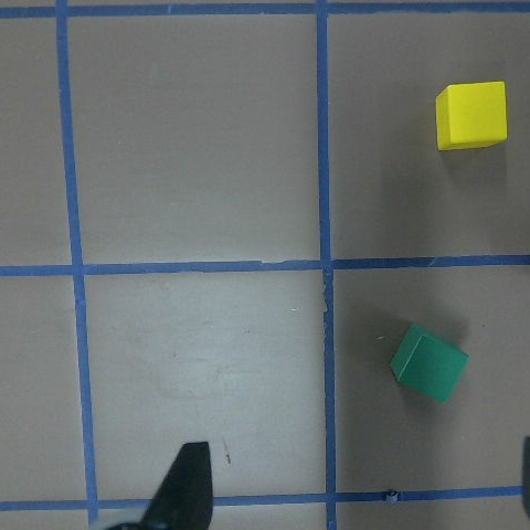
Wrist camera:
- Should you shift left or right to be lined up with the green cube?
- Right.
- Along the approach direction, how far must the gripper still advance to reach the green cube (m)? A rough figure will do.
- 0.29 m.
